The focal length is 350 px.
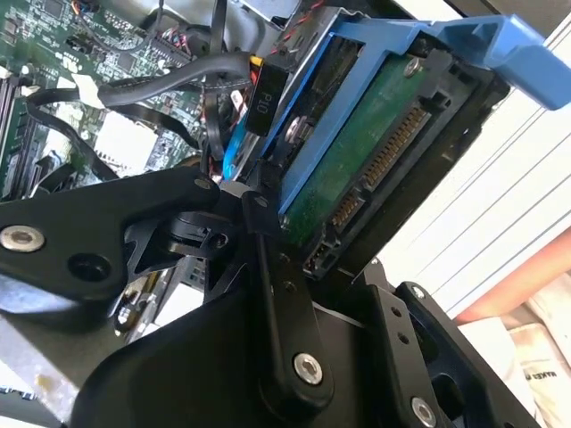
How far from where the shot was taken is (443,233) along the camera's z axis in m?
0.398

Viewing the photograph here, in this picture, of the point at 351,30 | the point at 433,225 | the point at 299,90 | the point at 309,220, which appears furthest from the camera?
the point at 433,225

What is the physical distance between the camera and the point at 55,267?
6.1 cm

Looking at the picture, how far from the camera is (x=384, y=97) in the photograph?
10.3 centimetres

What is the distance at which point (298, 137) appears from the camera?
14.9 cm

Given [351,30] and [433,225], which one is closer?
[351,30]

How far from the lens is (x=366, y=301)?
10.2 cm

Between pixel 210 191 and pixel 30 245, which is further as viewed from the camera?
pixel 210 191

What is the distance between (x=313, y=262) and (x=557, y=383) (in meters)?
0.607

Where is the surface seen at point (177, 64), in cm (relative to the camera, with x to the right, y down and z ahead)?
(-8.6, -11.9, 28.1)

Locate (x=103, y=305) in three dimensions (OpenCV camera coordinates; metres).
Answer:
(-0.032, 0.016, 0.062)

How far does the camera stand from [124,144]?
0.308 metres

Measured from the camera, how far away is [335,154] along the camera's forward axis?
0.115 metres

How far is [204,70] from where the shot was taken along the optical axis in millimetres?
110

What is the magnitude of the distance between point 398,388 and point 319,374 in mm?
19

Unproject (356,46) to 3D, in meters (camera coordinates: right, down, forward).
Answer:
(0.027, -0.062, 0.131)

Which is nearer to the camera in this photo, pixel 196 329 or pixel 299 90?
pixel 196 329

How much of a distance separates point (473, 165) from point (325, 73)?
270 mm

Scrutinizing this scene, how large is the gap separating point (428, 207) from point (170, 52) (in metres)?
0.292

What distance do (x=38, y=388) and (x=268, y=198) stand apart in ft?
0.277

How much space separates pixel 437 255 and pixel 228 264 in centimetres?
36.7

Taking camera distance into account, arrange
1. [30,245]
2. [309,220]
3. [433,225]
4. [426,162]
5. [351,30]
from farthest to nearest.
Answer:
[433,225] → [351,30] → [309,220] → [426,162] → [30,245]

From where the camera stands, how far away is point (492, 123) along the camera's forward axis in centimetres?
33.2
